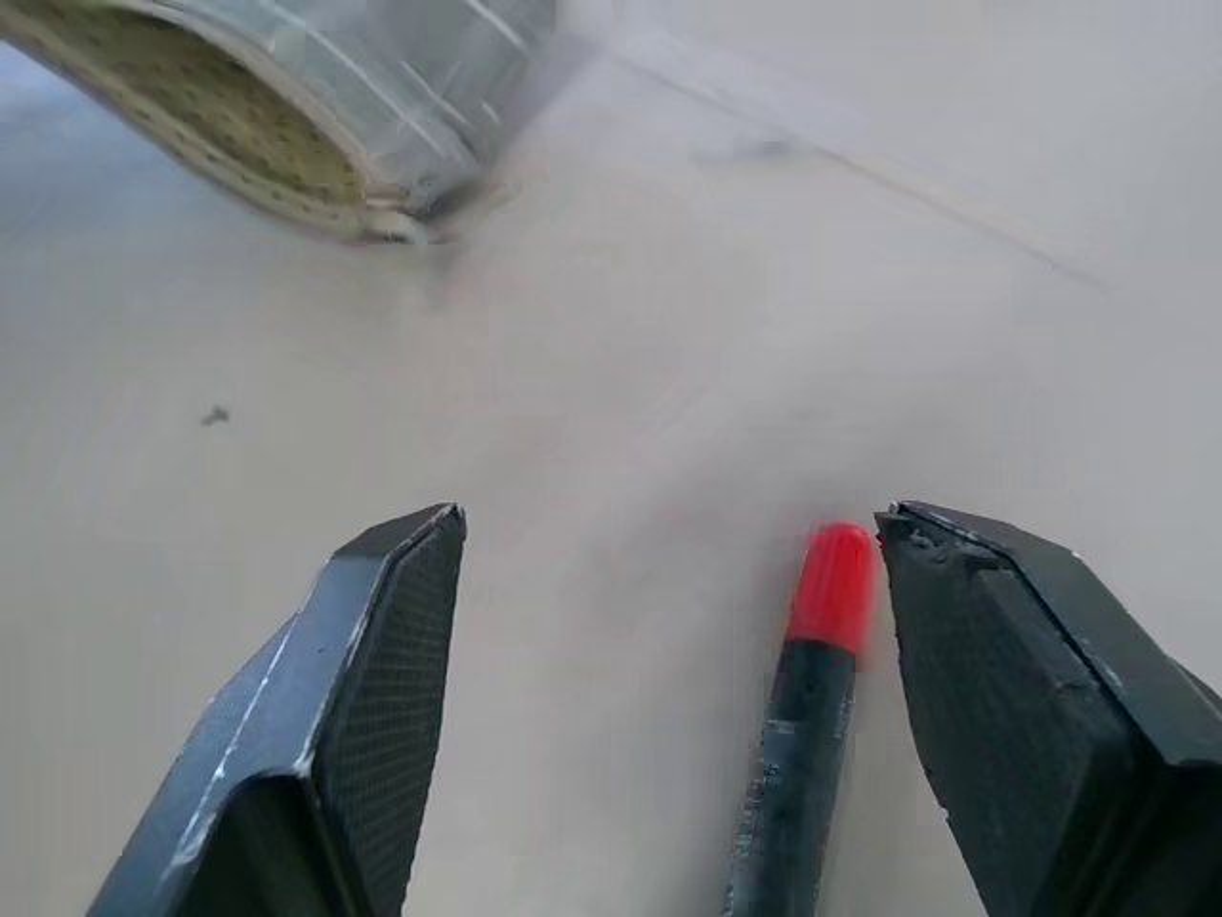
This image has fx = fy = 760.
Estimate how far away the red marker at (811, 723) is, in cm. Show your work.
Real size ≈ 1.7 cm
Edges: (765, 715), (847, 730)
Apparent size = √((847 - 765)² + (730 - 715)²) = 83 px
Distance = focal length · real size / apparent size = 760 · 1.7 / 83 = 15.6 cm
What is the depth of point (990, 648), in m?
0.07
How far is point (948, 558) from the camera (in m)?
0.08
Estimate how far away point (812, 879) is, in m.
0.14
